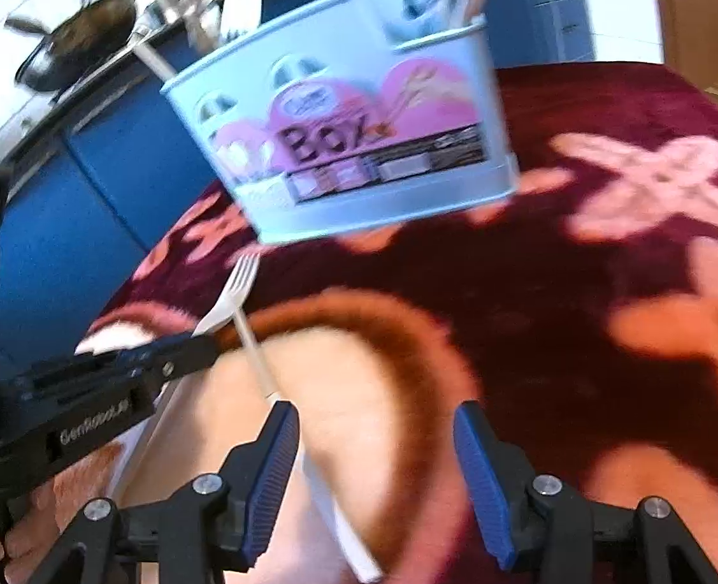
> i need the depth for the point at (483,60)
17.0 centimetres
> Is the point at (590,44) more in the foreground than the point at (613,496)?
no
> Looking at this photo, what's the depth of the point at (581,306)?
13.9 centimetres
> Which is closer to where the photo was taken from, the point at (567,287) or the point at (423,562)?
the point at (423,562)
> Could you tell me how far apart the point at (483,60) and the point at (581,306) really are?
13.3 centimetres
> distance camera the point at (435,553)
10.0 centimetres
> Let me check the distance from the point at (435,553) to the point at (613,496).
5.9 centimetres
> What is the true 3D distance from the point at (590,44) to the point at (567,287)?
154.8 centimetres
